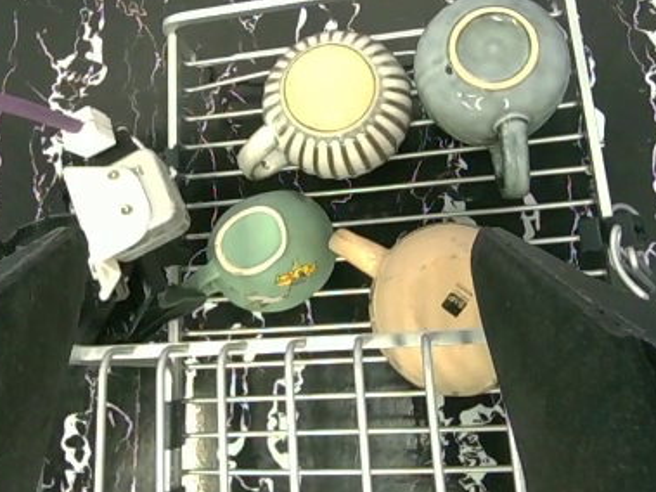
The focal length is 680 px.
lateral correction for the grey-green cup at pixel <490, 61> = 0.126 metres right
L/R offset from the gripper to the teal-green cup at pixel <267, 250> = 0.009 metres left
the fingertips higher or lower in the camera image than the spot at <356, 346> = higher
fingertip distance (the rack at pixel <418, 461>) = 0.396 metres
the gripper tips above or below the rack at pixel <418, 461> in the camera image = above
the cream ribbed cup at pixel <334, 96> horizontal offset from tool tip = 0.034 metres right
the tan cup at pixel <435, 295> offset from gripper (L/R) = 0.086 metres right
